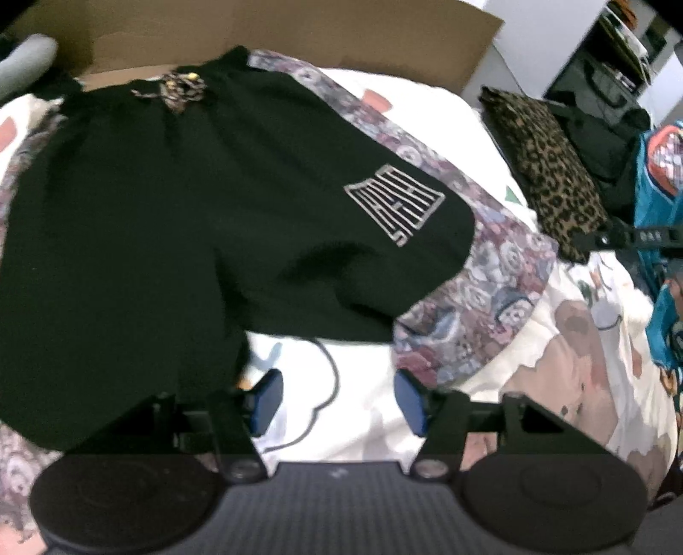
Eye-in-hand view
**Distance of the spot at pixel [404, 54] relative to the spot at pixel [233, 346]? Measure in centimetres. Roughly is fine. Spell it out.**
Fifty-two centimetres

**The spot at pixel [109, 305] and the spot at pixel [260, 362]: distance? Measure in centimetres. Roughly is fine. Spell it out.**
Twelve centimetres

**Is the white logo at [395, 203] nearer to the point the photo was taken from than the spot at pixel [404, 54]?**
Yes

**Which is closer: the spot at pixel [340, 220], the spot at pixel [109, 305]?**
The spot at pixel [109, 305]

